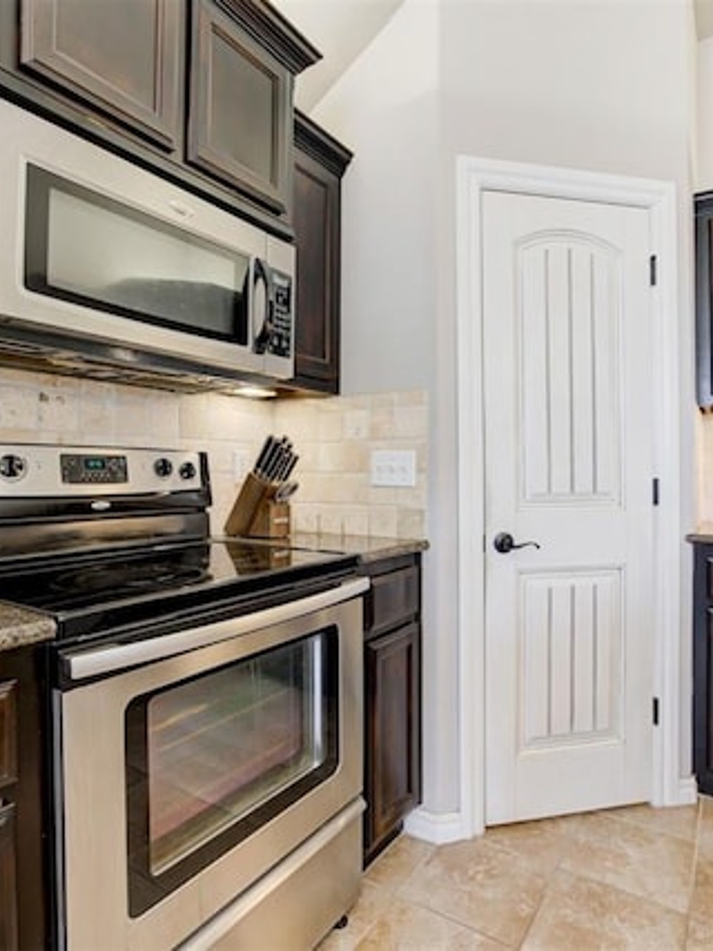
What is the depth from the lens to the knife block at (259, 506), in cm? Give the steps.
Opposite edges: (257, 473), (235, 538)
Physical size across the view ≈ 22.9 cm
Apparent size = sqrt((257 - 235)^2 + (538 - 473)^2) = 69 px
Focal length ≈ 640 px
Depth = focal length * physical size / apparent size = 640 * 22.9 / 69 = 212.4 cm
